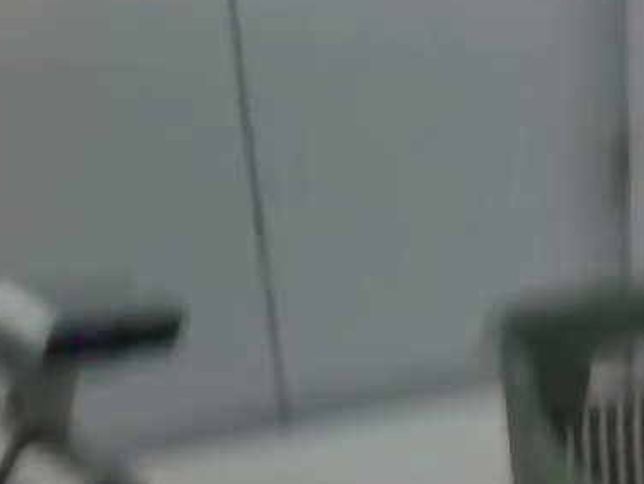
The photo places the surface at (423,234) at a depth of sixty-eight centimetres.
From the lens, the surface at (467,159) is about sixty-six centimetres away.
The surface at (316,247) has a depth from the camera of sixty-six centimetres.
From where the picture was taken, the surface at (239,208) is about sixty-four centimetres away.
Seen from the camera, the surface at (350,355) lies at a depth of seventy centimetres.
